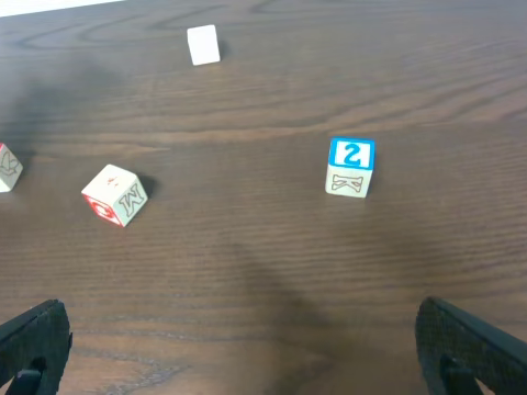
To bring the block located at x=114, y=192 and the gripper together by moving only the gripper, which way should it go in the camera view: left or right?
left

Scrolling through this picture from its upper end, which of the plain pale cube located at x=202, y=40 or the block located at x=114, y=192 do you come across first?
the plain pale cube

Moving the plain pale cube located at x=202, y=40 only sideways to close the gap with the block located at x=114, y=192, does it go right or left?
left

